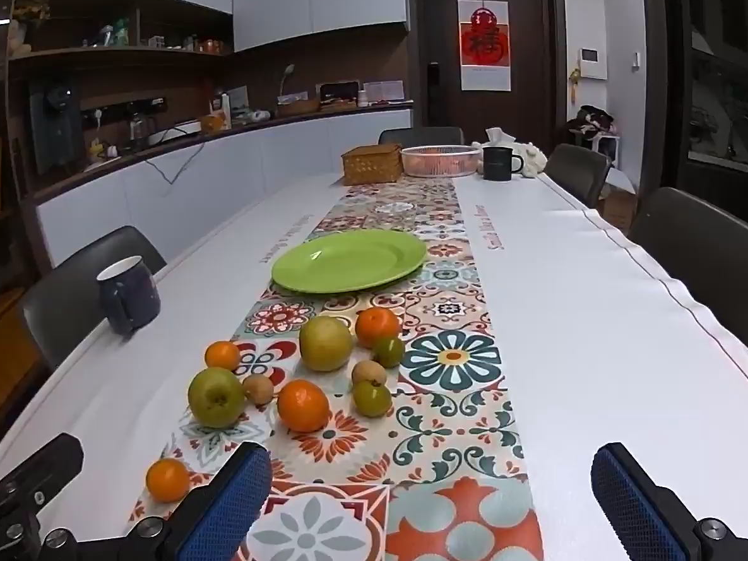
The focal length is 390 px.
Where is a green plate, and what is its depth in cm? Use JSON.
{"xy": [350, 260], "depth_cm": 55.9}
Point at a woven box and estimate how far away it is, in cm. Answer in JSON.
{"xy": [368, 163], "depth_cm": 104.8}
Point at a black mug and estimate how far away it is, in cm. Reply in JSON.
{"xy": [129, 297], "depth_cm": 40.6}
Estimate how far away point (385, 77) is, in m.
2.005
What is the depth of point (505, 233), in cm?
65.0
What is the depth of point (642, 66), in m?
1.500
